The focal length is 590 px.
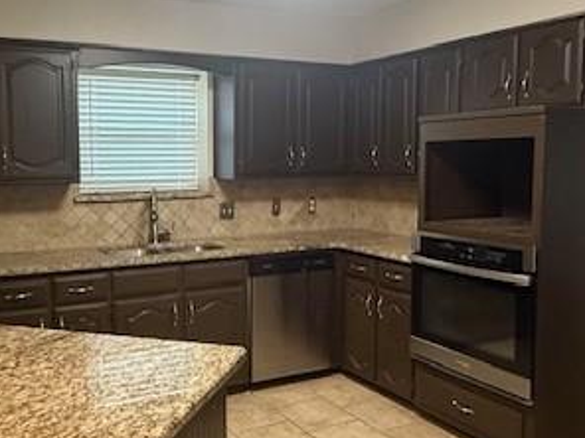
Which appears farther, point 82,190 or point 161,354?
point 82,190

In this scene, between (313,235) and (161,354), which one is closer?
(161,354)

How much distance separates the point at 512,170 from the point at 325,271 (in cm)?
136

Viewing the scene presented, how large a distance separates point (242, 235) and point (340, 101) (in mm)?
1263

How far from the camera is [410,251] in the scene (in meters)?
3.74

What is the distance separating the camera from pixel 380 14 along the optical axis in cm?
435

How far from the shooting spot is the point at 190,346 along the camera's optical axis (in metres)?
1.75

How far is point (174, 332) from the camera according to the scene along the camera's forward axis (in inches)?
141

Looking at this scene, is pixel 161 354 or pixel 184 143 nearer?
pixel 161 354

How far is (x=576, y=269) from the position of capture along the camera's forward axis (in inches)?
119

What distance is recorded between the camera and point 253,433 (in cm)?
333

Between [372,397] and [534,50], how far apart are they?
89.4 inches

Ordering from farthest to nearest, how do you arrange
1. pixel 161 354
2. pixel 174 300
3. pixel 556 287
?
pixel 174 300 > pixel 556 287 > pixel 161 354

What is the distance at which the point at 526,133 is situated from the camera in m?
2.88

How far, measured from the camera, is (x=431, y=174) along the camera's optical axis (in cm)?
344

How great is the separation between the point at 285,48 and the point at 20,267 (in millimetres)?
2413

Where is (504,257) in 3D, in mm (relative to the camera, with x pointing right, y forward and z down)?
(1013, 2980, 183)

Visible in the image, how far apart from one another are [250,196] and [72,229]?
1355 mm

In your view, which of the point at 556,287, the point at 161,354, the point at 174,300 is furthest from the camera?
the point at 174,300

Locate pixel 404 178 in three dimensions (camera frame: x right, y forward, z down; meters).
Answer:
(0.78, 4.32, -0.30)

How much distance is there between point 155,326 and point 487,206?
6.89 ft

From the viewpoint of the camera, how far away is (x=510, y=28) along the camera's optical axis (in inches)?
131

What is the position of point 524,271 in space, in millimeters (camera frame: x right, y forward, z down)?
(1072, 2891, 241)
